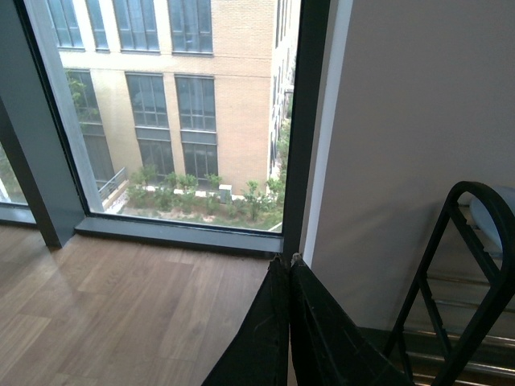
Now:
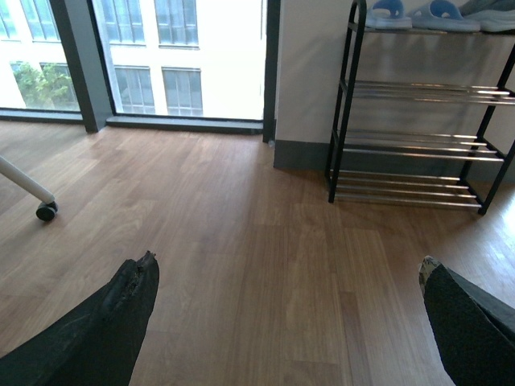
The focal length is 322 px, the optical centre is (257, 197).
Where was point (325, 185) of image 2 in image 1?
hidden
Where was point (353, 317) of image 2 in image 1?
hidden
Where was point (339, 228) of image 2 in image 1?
hidden
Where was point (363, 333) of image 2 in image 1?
hidden
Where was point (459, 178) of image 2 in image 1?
hidden
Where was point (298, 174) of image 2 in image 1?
hidden
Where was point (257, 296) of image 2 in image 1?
hidden
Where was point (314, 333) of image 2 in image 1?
hidden
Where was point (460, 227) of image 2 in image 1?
hidden
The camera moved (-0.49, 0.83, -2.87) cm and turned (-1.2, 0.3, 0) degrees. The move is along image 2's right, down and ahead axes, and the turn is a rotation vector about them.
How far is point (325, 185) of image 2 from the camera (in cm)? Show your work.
Same point in image 1: hidden, so can't triangulate
Estimated depth ≈ 113.0 cm
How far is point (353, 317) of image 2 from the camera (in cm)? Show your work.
Same point in image 1: hidden, so can't triangulate
Estimated depth ≈ 67.8 cm
